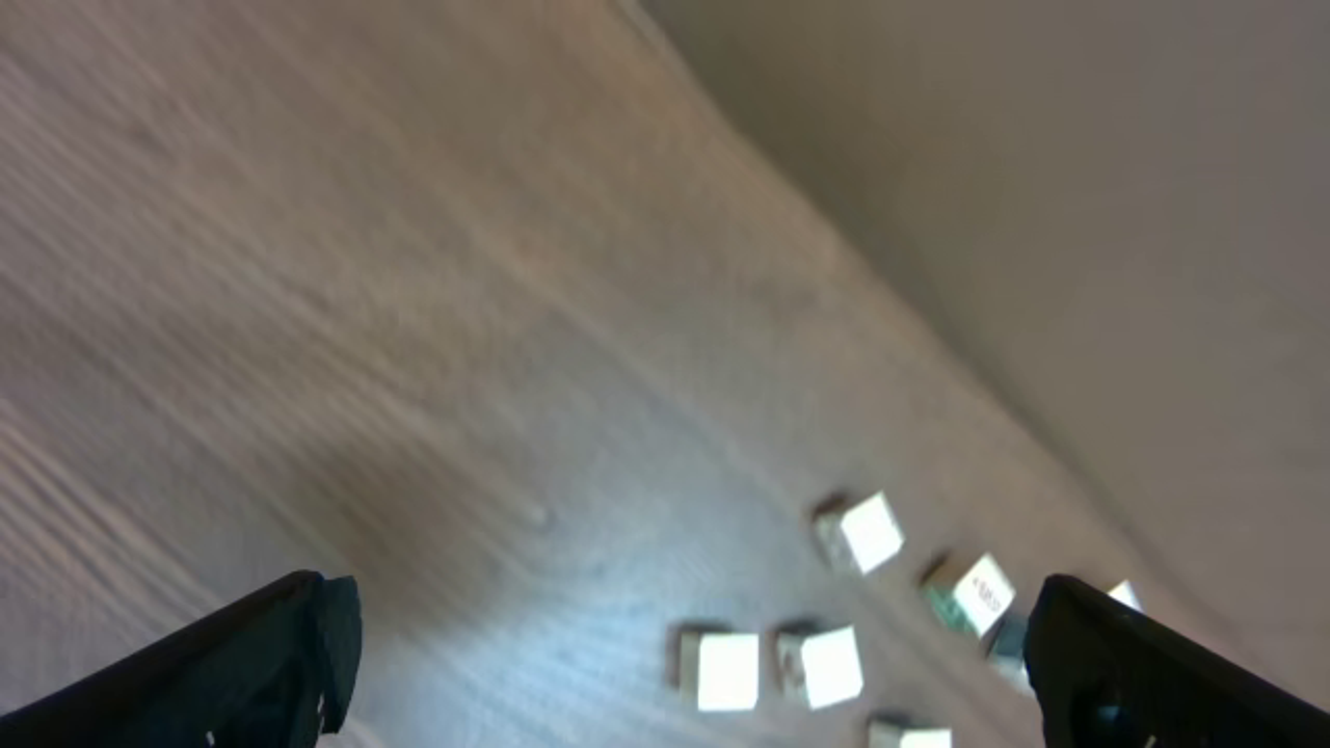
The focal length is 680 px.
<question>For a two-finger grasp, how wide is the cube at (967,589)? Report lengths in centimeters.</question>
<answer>4.6 cm.</answer>
